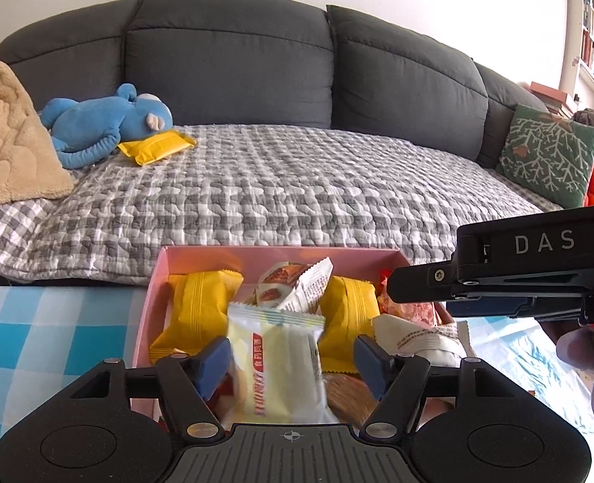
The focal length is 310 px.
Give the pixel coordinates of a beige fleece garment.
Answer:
(3,137)

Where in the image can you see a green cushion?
[550,153]

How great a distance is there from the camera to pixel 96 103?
1.515 feet

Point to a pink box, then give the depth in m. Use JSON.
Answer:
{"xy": [158, 271], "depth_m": 0.242}

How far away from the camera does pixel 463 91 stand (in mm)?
842

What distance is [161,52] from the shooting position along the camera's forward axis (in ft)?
1.995

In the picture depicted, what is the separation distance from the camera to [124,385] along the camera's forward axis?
0.232 ft

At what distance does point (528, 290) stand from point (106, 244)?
34.5 centimetres

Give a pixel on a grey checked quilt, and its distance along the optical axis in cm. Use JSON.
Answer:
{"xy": [272, 190], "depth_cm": 36.2}

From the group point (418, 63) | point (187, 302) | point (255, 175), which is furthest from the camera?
point (418, 63)

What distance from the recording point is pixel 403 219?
0.370 meters

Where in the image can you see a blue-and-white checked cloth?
[27,333]

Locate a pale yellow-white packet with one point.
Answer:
(276,361)

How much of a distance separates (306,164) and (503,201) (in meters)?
0.435

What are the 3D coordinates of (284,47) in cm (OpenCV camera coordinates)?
(-3.0, -52.5, 70.1)

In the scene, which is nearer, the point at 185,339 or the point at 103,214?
the point at 185,339

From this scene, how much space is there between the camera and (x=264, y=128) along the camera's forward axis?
67.9 centimetres

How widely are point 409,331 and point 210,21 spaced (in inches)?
33.17

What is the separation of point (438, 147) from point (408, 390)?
3.181 feet

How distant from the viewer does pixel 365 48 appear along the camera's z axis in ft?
2.447

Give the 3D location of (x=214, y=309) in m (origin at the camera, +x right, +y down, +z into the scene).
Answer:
(-0.059, 0.048, 0.210)

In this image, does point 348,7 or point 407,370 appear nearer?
point 407,370

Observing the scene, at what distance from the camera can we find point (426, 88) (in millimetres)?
796
